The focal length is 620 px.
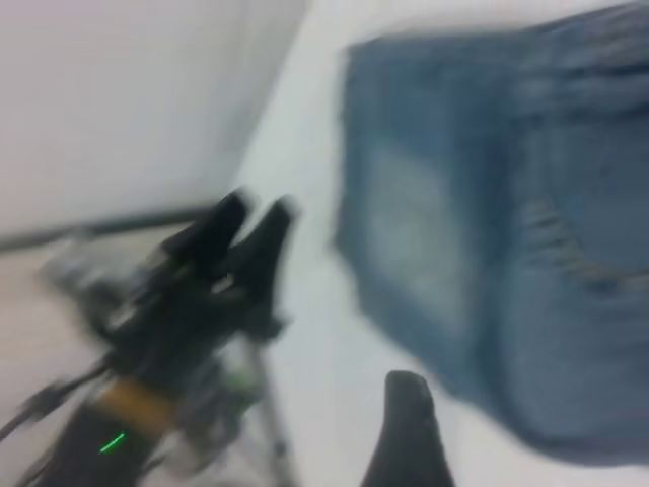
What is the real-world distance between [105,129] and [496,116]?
584 mm

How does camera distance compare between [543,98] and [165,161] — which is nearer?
[543,98]

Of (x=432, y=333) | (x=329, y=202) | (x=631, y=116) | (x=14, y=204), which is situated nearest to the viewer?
(x=631, y=116)

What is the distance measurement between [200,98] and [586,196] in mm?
597

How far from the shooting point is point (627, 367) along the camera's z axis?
286 mm

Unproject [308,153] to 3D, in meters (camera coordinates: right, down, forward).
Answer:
(-0.012, -0.105, 0.675)

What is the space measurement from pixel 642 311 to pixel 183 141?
716 mm

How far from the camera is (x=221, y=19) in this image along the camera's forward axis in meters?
0.65

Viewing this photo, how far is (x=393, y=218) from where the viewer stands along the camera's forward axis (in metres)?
0.46

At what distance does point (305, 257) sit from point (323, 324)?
0.08 meters

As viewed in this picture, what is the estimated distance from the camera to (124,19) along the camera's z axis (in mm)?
610

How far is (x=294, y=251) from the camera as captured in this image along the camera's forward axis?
77.9 centimetres

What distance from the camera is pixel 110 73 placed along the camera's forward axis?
2.241 ft

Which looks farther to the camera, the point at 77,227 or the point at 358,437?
the point at 77,227

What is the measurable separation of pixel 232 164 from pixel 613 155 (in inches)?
31.09

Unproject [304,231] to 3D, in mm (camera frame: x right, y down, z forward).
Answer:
(-17, -21, 731)

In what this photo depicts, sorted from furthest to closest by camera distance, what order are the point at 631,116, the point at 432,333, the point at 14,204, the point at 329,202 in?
the point at 14,204, the point at 329,202, the point at 432,333, the point at 631,116

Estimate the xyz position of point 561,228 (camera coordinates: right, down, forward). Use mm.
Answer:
(116, -10, 298)

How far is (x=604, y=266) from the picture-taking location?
285 millimetres

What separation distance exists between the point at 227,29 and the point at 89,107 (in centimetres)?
19.5

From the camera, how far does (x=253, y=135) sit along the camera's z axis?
0.85 metres

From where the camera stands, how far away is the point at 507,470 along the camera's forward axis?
0.44 meters

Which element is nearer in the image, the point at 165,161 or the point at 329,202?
the point at 329,202
